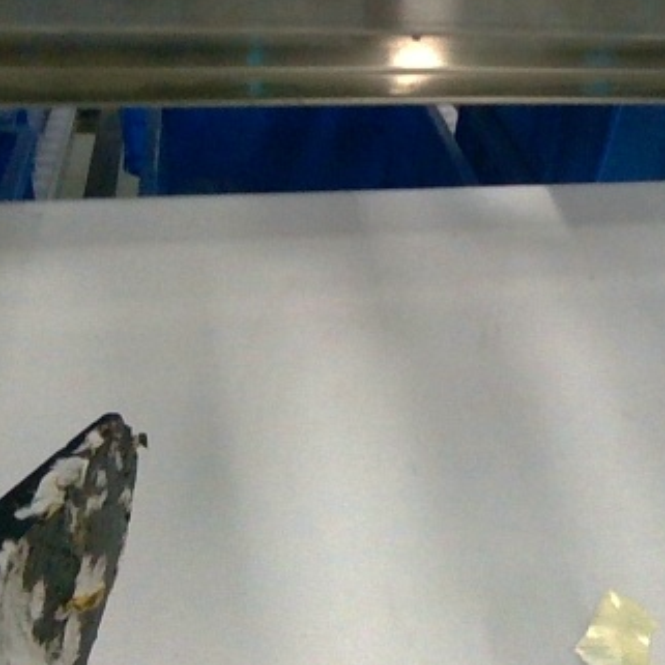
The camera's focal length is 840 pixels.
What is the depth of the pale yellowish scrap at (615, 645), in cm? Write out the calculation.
Real size ≈ 2.2 cm
Opposite edges: (587, 630), (649, 664)
Size in the image = √((649 − 587)² + (664 − 630)²) = 71 px
Depth = focal length × real size / size in the image = 840 × 2.2 / 71 = 26.0 cm
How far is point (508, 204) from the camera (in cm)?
45.1
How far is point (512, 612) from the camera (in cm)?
28.8
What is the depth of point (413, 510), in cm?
31.2
